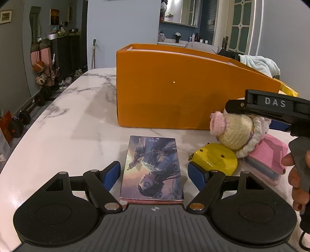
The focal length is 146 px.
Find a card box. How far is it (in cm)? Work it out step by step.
Pixel: (152, 168)
Edge pixels: (124, 169), (180, 171)
Span in pixels = √((180 − 124)² + (171 − 169)²) = 56 px
Physical span ≈ 4.9 cm
Distance from the camera = focal length × physical span ÷ span in pixels = 146 × 4.9 ÷ 56 = 12.8 cm
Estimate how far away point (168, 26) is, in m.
1.717
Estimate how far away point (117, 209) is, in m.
0.058
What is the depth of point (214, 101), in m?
0.184
